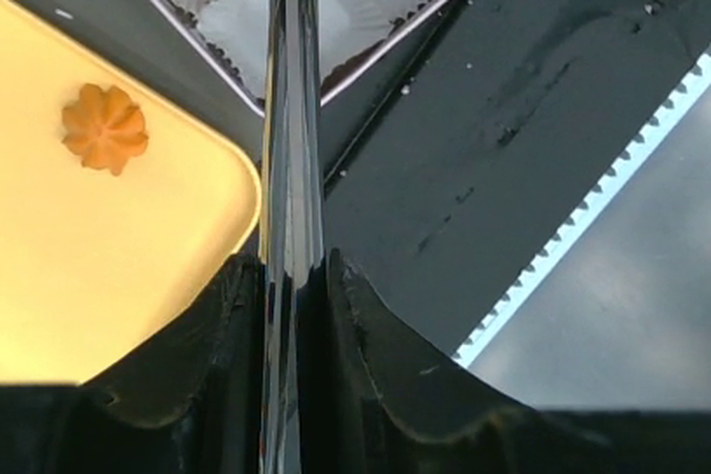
In a selfie-style mirrored version of this photo, is the orange flower cookie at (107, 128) on the right side?
Answer:
yes
If the orange flower cookie were dragged vertically to the bottom of the photo, would the bottom-left quarter contain it?
Answer:
yes
